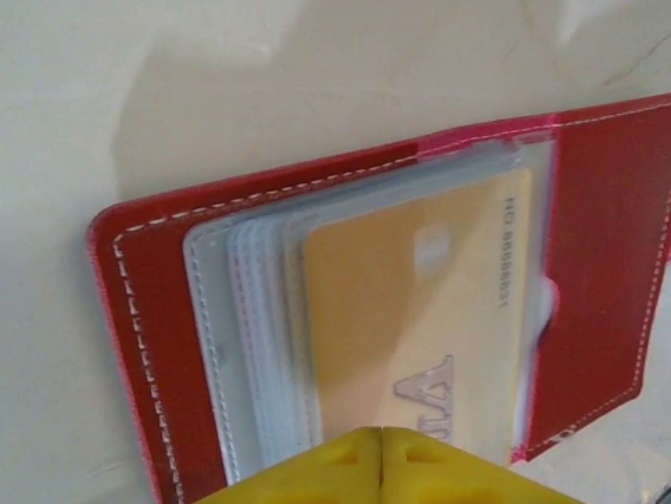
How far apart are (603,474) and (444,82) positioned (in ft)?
0.613

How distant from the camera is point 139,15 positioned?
0.233 ft

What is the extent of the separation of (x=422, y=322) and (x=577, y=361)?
78 millimetres

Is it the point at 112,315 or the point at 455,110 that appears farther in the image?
the point at 455,110

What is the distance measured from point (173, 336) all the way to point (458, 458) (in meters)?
0.044

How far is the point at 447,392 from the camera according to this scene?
11.1 cm

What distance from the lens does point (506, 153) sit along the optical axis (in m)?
0.106

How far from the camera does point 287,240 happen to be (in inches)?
3.12

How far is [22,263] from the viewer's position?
72 millimetres

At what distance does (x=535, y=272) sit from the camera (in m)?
0.127

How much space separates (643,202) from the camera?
144mm

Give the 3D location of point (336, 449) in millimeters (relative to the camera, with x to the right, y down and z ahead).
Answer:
(0, 30, 82)

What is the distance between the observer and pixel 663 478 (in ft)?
0.870

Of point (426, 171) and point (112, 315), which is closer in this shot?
point (112, 315)

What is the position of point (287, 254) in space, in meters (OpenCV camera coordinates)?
(-0.007, 0.000, 0.080)

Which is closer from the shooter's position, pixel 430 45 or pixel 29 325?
pixel 29 325

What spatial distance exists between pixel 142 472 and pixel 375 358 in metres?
0.042

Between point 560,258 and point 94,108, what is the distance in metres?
0.109

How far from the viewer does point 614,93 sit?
0.138 meters

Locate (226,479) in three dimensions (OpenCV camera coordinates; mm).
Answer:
(-18, 38, 92)

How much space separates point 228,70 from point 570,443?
17.2 centimetres
